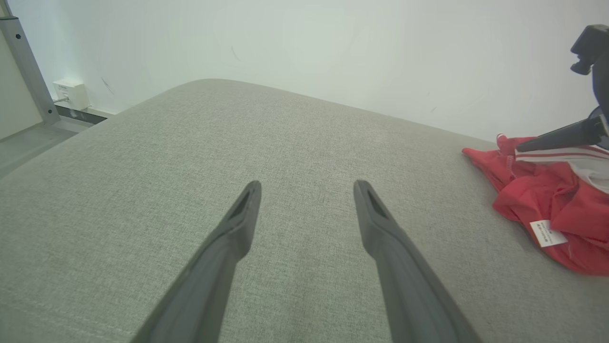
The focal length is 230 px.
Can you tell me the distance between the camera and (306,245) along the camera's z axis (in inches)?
7.92

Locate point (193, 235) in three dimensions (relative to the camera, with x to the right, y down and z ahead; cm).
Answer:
(-9.4, 4.5, 19.3)

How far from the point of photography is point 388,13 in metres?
0.53

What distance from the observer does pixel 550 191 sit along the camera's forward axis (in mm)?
240

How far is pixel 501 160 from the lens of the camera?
295 millimetres

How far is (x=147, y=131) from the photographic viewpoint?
0.936ft

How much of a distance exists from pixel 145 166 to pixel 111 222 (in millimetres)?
69

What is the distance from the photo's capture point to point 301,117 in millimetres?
367

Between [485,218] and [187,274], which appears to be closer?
[187,274]

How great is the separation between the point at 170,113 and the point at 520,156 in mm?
481

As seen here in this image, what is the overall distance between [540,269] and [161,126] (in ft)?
1.51

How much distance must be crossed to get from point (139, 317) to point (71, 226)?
0.349 ft

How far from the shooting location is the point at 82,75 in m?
0.73

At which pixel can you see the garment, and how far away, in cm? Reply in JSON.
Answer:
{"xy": [547, 200], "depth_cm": 23.5}

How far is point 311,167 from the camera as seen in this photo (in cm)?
27.0

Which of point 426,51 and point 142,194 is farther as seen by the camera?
point 426,51

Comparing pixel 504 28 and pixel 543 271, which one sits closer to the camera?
pixel 543 271

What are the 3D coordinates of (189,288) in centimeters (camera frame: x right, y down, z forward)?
(-3.1, 2.8, 6.0)
